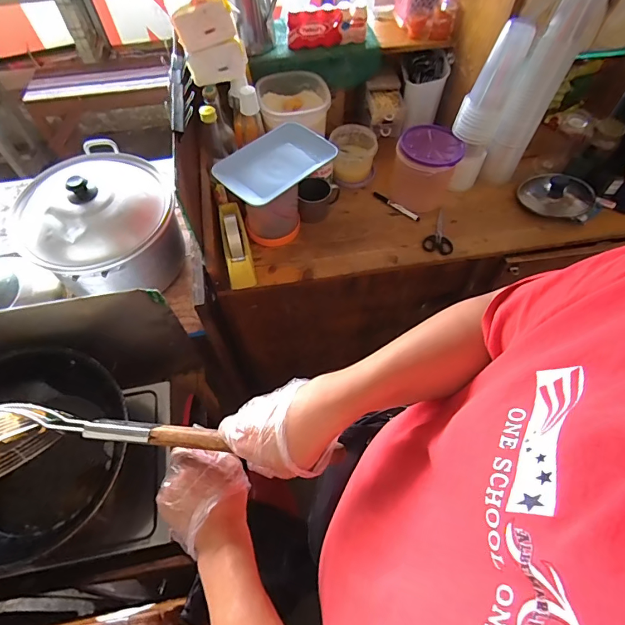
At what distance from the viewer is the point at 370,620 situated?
0.299m

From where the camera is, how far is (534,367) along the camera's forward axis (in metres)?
0.297

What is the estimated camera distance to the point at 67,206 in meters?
0.811

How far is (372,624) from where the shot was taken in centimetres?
29.4

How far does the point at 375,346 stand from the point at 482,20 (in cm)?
86.6

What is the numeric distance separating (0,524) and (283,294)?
635mm

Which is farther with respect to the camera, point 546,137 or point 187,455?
point 546,137

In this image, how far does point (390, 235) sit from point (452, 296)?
11.42 inches

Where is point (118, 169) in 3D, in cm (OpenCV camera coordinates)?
(-42.8, -31.5, 89.4)

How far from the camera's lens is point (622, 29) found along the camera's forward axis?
33.37 inches

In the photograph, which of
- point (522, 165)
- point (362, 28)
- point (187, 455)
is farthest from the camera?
point (522, 165)

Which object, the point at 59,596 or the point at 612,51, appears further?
the point at 612,51

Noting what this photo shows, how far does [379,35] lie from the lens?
1008 mm

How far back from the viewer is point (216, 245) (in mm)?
827

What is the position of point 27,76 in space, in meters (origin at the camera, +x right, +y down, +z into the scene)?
(-1.550, -1.287, 2.208)

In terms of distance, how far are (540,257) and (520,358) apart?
75.0cm

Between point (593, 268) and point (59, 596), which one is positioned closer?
point (593, 268)

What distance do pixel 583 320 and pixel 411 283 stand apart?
74.0 cm

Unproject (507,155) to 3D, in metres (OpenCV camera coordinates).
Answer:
(0.464, -0.374, 0.968)

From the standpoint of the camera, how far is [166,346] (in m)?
0.823

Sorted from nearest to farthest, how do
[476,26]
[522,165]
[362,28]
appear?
[476,26]
[362,28]
[522,165]

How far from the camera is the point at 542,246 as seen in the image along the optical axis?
0.943m

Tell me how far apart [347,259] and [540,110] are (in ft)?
1.768
